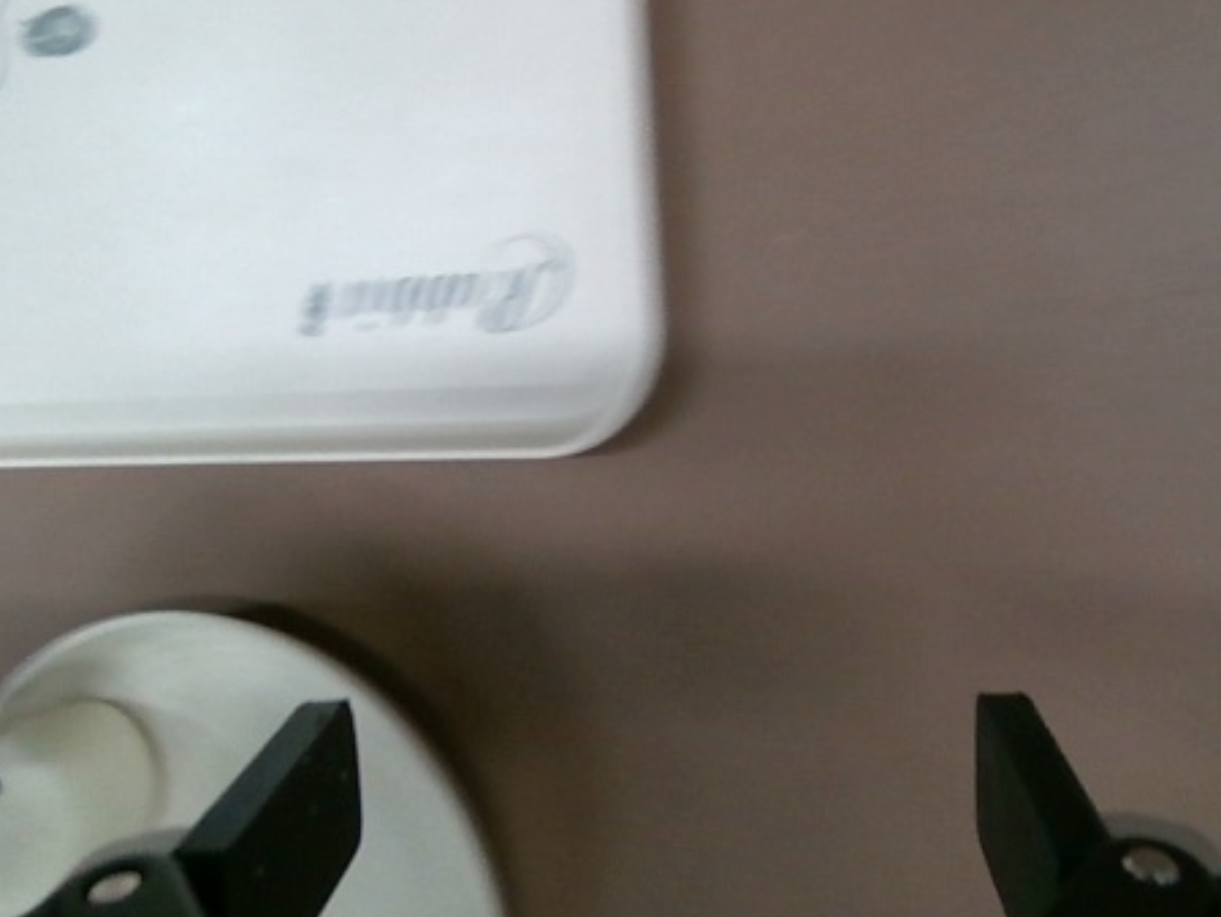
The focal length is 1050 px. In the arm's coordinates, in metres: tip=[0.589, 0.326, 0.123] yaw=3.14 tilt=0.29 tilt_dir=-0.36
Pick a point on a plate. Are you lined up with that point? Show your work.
Plate: at (188, 790)
Spot straight below the gripper: (813, 547)
Error right in the image ≈ -0.198 m
Error up in the image ≈ -0.084 m
Image right, in the arm's axes = (cos(yaw), sin(yaw)) = (cos(3.14), sin(3.14)) = (-1.000, 0.002)
Image up, in the arm's axes = (-sin(yaw), cos(yaw)) = (-0.002, -1.000)
Move = error right * image right + error up * image up = -0.198 * (-1.000, 0.002) + (-0.084) * (-0.002, -1.000) = (0.198, 0.084) m
Goal = tip + move = (0.589, 0.326) + (0.198, 0.084) = (0.787, 0.410) m
Distance to move = sqrt(0.198^2 + 0.084^2) = 0.215 m
Lined up (within 0.02 m)? 0.215 >= 0.02, so no
